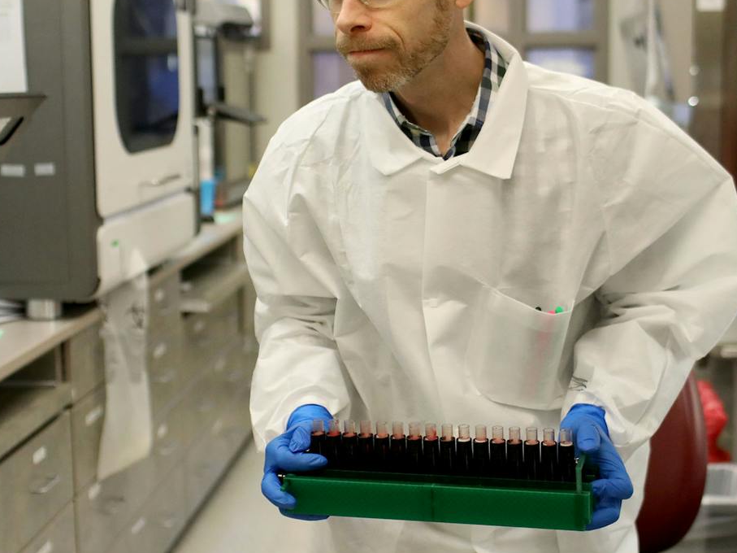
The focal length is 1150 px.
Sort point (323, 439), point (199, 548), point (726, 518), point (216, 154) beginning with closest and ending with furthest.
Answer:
point (323, 439) < point (726, 518) < point (199, 548) < point (216, 154)

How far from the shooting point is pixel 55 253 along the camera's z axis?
2.43 metres

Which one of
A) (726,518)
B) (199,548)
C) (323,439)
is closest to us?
(323,439)

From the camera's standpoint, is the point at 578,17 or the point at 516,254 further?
the point at 578,17

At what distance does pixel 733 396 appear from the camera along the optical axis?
290 cm

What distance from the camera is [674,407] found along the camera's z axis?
1844mm

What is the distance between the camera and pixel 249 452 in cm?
412

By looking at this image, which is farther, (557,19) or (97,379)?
(557,19)

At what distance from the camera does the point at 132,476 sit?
2.79 m

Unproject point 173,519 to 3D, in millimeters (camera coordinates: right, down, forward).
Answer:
(-535, 666, 3178)

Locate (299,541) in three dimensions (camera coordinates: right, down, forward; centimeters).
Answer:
(-20, 76, 331)

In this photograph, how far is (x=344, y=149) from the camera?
1.54 meters

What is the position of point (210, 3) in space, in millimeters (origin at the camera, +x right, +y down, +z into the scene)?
(-581, -1007, 4255)

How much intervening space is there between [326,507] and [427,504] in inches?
4.7

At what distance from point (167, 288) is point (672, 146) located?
1.87 m

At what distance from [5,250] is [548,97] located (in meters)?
1.38

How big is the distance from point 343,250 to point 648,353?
417 mm

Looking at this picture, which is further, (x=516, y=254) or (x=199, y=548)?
(x=199, y=548)

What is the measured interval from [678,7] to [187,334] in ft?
5.35

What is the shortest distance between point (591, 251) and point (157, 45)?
171cm

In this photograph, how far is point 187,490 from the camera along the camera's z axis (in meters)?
3.31

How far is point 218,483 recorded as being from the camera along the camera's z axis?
3.79 m

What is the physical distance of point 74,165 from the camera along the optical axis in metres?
2.42
